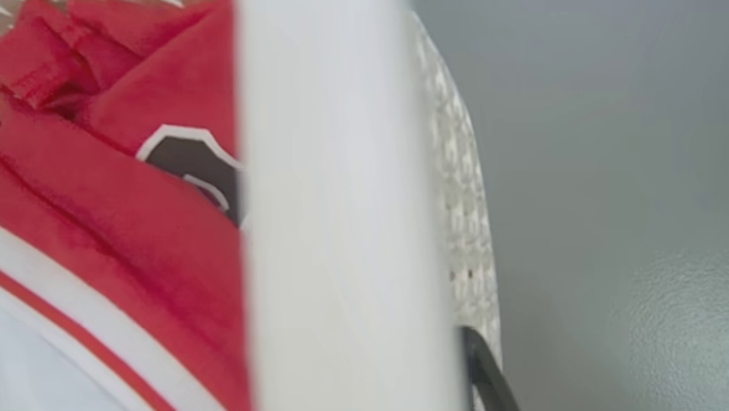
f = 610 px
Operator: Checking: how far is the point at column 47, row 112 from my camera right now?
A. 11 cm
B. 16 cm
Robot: B. 16 cm
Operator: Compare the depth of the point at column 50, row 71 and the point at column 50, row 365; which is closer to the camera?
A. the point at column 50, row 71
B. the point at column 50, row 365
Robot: B. the point at column 50, row 365
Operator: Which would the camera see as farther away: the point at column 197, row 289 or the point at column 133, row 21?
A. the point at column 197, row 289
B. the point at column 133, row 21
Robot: B. the point at column 133, row 21
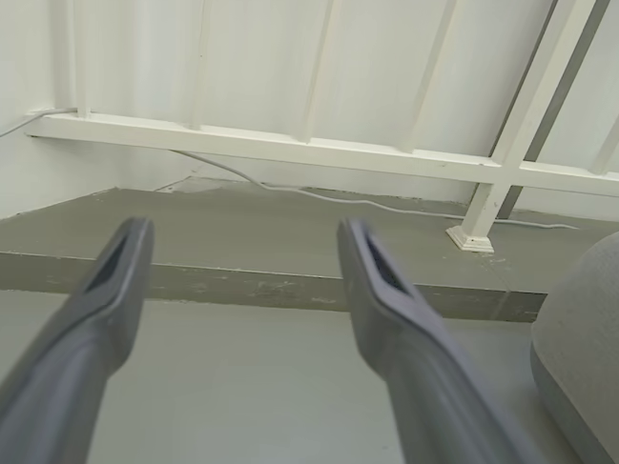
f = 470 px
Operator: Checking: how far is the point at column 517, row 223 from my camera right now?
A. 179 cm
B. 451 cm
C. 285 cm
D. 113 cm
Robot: D. 113 cm
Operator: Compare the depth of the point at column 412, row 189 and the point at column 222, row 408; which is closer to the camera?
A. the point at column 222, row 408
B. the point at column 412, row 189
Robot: A. the point at column 222, row 408
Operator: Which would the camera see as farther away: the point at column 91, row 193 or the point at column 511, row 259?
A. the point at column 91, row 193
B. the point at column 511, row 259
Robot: B. the point at column 511, row 259
